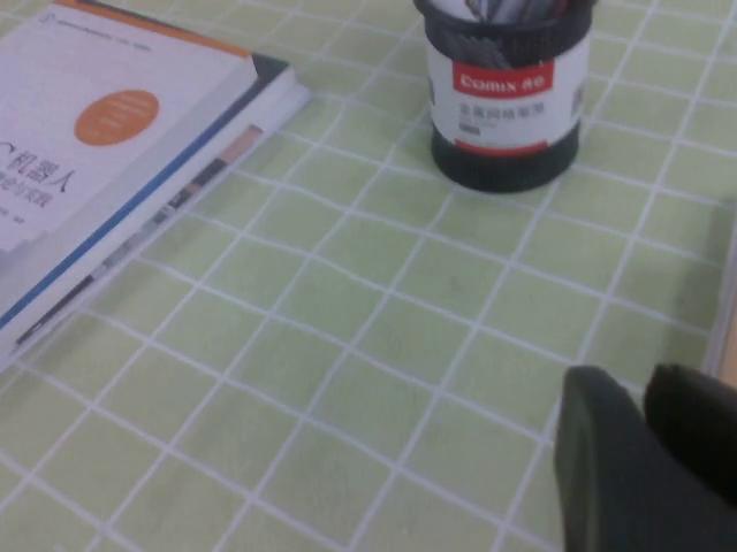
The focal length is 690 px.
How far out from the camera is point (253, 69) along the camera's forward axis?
0.45m

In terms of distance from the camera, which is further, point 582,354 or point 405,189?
point 405,189

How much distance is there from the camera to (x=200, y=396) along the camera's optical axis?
0.33 m

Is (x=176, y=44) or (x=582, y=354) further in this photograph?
(x=176, y=44)

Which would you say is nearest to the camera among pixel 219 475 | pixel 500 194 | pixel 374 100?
pixel 219 475

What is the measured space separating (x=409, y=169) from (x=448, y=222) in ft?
0.16

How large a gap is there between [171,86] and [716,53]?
0.34m

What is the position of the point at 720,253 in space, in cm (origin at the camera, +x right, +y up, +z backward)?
(17.4, 1.5, -33.7)

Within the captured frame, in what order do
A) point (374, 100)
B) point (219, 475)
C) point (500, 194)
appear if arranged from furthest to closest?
point (374, 100) > point (500, 194) > point (219, 475)

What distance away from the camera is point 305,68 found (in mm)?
492

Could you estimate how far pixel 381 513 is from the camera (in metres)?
0.28

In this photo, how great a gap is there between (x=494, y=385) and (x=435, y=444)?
38mm

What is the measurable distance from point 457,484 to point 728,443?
0.680 ft

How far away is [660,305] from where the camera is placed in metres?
0.33

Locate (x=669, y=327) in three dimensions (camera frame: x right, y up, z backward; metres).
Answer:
(0.140, -0.019, -0.316)

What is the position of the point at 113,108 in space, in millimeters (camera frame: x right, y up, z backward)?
(-150, 108, -429)

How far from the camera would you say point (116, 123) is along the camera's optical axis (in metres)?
0.42

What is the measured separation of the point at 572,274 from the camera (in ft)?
1.13

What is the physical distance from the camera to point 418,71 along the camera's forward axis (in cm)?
47.0

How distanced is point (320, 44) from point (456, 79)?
0.20 metres

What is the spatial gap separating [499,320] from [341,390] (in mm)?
82

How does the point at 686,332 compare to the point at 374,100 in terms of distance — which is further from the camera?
the point at 374,100

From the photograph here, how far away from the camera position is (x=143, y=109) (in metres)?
0.42
